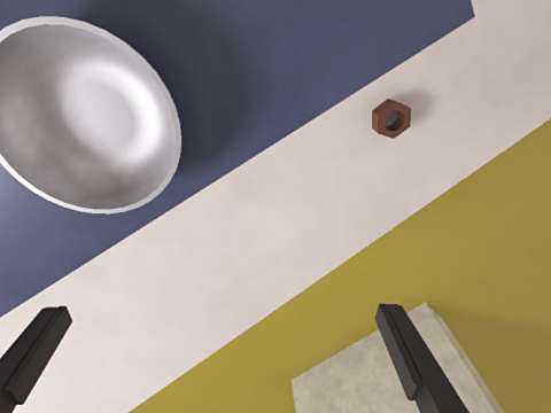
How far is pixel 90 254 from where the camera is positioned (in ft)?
0.761

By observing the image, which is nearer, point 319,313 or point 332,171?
point 332,171

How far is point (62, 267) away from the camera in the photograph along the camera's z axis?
23.6 cm

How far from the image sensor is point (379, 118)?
0.189 m

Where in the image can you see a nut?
[397, 124]

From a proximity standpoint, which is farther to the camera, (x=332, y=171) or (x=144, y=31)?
(x=332, y=171)

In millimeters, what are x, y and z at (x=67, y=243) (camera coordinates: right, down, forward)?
(-154, 28, 225)

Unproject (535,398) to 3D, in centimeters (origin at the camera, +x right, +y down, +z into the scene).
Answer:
(132.1, 98.1, 170.1)

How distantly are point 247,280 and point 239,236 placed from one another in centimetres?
4.5

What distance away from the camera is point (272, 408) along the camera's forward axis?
5.170 ft

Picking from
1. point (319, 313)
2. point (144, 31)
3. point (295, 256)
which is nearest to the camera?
point (144, 31)

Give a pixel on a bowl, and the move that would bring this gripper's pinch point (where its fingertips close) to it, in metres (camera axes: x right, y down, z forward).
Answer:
[76,115], offset (-0.097, -0.090, 0.066)

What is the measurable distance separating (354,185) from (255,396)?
158.7 centimetres

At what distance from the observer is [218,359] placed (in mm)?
1342

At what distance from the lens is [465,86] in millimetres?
195

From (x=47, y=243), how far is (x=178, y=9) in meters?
0.186

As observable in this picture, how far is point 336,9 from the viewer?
0.167 metres

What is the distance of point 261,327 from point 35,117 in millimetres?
1211

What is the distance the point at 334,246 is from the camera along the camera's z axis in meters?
0.248
